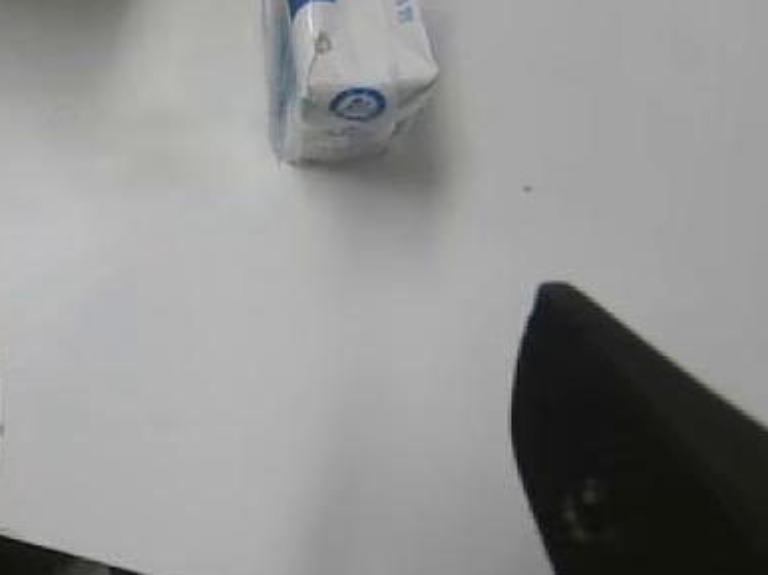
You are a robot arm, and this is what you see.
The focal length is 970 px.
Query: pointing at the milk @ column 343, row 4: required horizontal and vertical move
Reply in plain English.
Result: Translate 2.3 cm right and 1.1 cm up.
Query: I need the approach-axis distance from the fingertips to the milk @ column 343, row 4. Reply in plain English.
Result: It's 13.1 cm.
